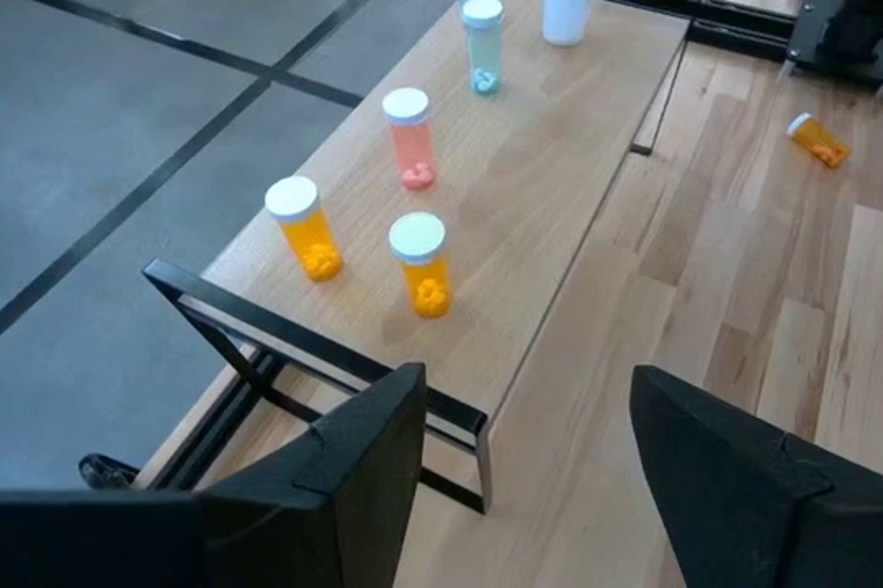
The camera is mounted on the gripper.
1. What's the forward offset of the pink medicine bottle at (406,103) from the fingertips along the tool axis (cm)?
22.5 cm from the fingertips.
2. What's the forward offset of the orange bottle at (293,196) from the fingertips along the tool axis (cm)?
17.2 cm from the fingertips.
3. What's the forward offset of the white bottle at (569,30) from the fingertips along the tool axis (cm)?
37.1 cm from the fingertips.
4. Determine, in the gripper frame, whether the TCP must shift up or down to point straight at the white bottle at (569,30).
For pointing at the white bottle at (569,30), the required vertical shift in the gripper frame is up.
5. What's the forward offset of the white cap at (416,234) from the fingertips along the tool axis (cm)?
14.9 cm from the fingertips.
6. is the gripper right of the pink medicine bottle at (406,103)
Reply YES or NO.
YES
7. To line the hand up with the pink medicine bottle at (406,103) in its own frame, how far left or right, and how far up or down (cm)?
You'd move 5.9 cm to the left and 5.7 cm up.
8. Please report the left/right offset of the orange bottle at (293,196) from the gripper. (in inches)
Something like 4.3 in to the left.
